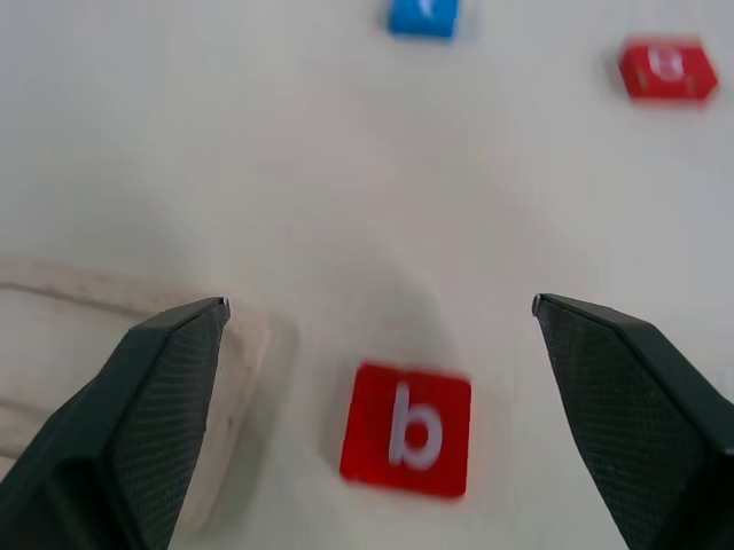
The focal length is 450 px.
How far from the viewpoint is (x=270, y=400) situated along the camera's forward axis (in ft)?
0.45

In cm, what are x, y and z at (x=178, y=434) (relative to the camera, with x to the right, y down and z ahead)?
(-3.0, 2.7, 7.5)

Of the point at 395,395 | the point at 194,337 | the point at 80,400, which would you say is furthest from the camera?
the point at 395,395

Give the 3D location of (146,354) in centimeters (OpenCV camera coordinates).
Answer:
(-3.3, 1.2, 6.9)

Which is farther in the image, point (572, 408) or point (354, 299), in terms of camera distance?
point (354, 299)

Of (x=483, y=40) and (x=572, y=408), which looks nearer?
(x=572, y=408)

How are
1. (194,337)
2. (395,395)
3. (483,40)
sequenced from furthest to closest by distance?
(483,40) → (395,395) → (194,337)

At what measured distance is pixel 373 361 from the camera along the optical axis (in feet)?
0.46

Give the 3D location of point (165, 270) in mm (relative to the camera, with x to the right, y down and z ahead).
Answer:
(-68, -1, 158)

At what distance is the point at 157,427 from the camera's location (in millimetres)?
67

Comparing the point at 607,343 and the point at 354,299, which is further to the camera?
the point at 354,299

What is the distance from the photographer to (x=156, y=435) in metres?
0.07

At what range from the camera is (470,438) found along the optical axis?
125 millimetres

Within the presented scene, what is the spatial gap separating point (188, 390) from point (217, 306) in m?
0.02

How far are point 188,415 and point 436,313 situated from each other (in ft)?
0.29

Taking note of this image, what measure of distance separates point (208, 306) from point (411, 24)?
174mm

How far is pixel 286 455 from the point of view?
129mm

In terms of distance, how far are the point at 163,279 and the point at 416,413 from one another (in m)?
0.10

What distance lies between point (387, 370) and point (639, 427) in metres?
0.07

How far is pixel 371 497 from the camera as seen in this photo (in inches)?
4.77

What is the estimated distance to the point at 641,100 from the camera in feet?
0.63

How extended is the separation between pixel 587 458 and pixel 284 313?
0.10 meters

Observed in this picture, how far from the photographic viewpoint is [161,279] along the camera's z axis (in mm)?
156
